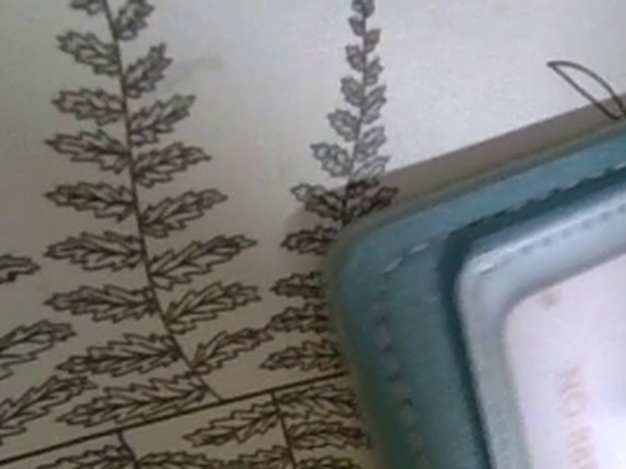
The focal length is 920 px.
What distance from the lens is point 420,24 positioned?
0.252 feet

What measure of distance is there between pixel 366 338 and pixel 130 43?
0.031 meters

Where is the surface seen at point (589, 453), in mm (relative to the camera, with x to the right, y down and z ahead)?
(28, 22, 89)

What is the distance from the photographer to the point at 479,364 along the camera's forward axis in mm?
82

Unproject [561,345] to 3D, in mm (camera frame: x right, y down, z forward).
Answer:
(24, 11, 85)

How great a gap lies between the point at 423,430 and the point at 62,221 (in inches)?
1.44

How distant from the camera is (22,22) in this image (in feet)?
0.224

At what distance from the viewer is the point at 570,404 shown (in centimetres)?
8.7

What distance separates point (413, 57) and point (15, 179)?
0.033 metres

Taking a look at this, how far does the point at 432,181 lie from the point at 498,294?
12mm

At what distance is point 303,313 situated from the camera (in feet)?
0.268

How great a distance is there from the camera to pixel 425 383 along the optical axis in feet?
0.272

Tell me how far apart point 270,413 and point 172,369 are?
0.010 meters

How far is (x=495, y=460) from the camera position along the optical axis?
86mm

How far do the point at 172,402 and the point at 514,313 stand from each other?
31mm

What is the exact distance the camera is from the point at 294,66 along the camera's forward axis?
0.246 feet

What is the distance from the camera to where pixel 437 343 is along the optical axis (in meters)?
0.082

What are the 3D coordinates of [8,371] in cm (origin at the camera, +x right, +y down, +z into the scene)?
(-2.4, 1.1, 7.6)
